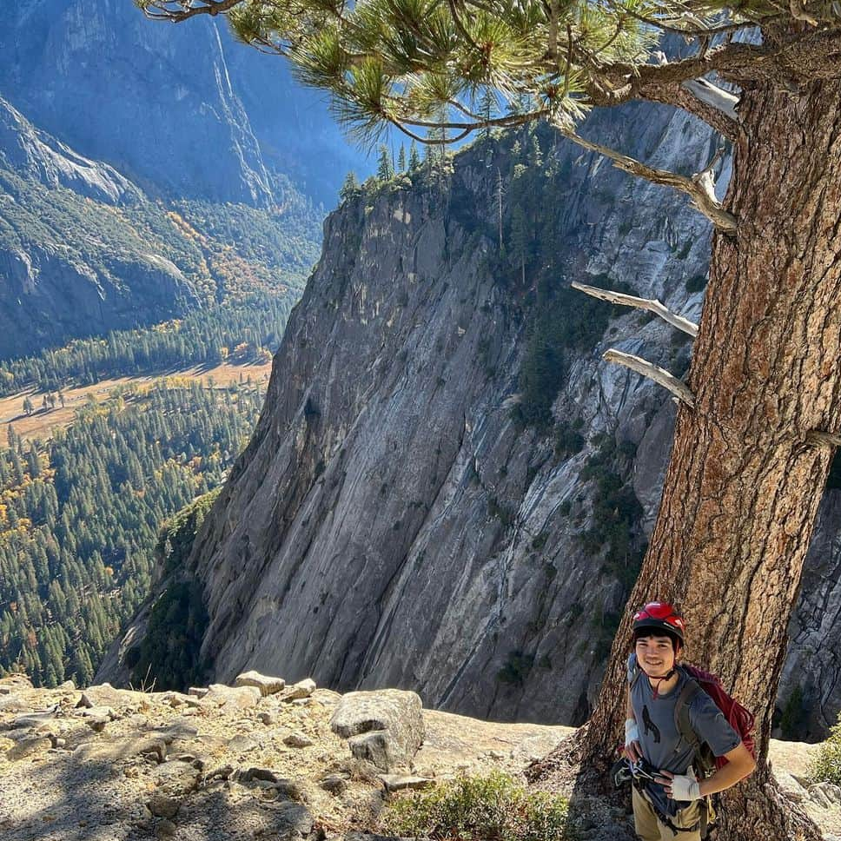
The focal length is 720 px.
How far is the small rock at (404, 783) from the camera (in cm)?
497.7
